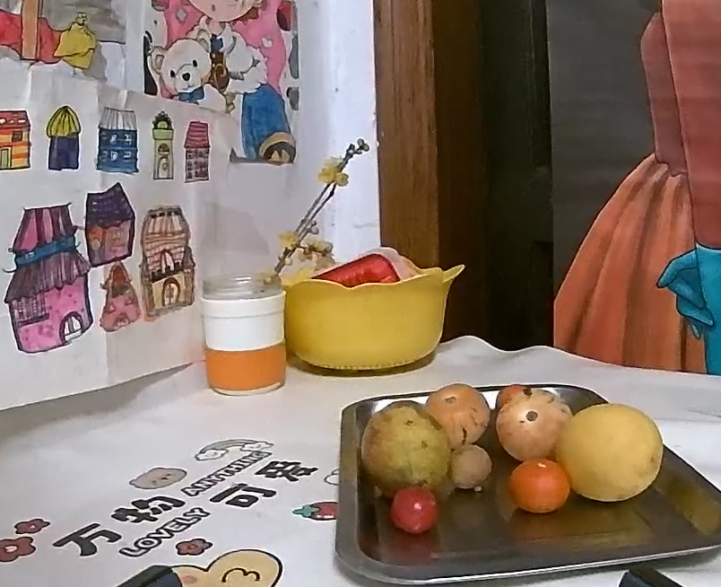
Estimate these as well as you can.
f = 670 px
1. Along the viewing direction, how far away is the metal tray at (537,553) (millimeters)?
About 275 mm from the camera.
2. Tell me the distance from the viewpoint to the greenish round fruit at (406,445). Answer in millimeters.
Close to 363 mm.
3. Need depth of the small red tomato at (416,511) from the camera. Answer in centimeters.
Roughly 32.7 cm.
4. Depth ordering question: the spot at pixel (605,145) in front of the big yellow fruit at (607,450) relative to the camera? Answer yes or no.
no
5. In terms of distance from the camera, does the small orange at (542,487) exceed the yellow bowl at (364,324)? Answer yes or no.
no
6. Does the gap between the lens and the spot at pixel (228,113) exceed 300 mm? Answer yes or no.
yes
